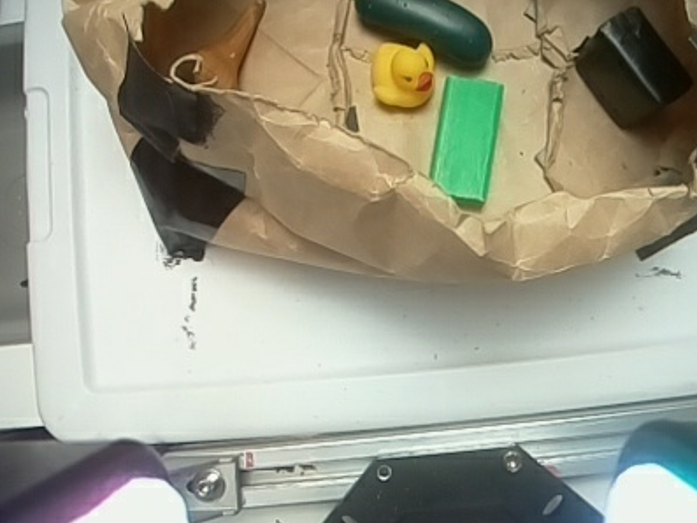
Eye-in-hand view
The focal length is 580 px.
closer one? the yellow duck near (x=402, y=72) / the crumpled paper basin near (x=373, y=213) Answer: The crumpled paper basin.
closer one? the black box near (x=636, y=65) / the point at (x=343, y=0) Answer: The black box near (x=636, y=65).
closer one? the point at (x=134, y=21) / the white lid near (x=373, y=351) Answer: The point at (x=134, y=21).
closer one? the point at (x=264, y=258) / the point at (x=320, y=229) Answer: The point at (x=320, y=229).
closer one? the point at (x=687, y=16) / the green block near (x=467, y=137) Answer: The point at (x=687, y=16).
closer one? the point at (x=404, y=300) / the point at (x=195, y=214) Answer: The point at (x=195, y=214).
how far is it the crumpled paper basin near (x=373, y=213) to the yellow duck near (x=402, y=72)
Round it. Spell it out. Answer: Twelve centimetres.
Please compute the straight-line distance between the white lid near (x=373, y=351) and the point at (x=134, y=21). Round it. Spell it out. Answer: Eighteen centimetres.
